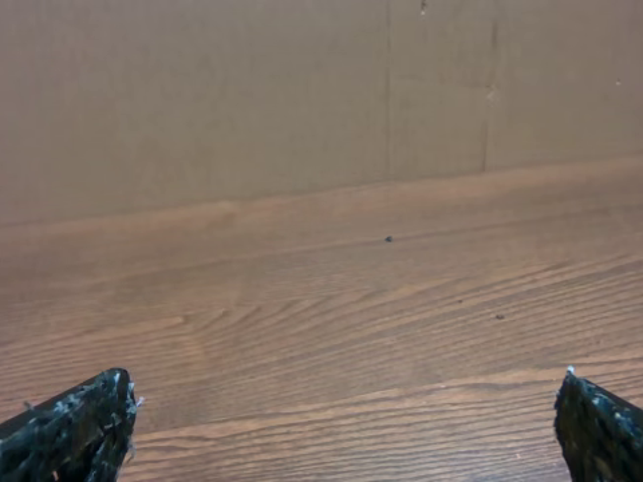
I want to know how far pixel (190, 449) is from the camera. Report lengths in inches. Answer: ~11.2 inches.
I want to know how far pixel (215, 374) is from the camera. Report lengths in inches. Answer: ~13.3 inches.
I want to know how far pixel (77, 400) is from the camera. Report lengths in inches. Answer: ~3.1 inches.
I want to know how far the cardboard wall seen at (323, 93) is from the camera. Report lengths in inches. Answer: ~22.5 inches.
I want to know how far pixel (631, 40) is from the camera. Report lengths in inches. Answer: ~22.4 inches.
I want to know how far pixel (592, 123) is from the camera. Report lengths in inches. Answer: ~24.4 inches.
